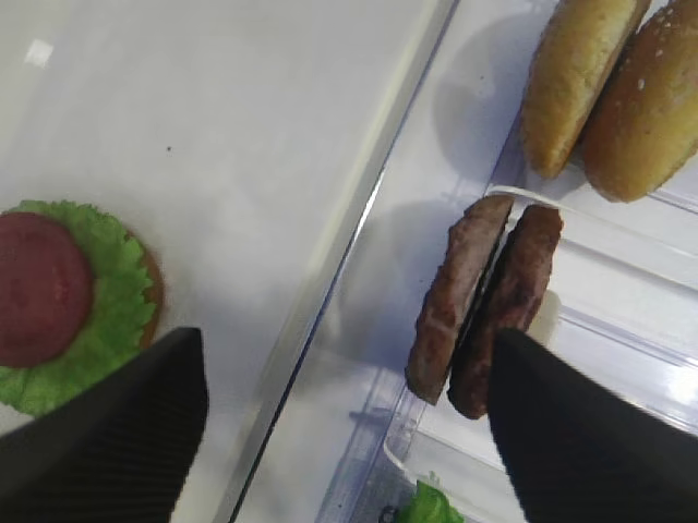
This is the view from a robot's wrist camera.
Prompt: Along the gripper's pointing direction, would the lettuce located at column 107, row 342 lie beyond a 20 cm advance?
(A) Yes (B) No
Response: (B)

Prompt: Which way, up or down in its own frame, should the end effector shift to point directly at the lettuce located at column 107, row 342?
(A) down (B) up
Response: (A)

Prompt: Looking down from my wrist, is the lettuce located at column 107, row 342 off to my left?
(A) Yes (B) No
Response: (A)

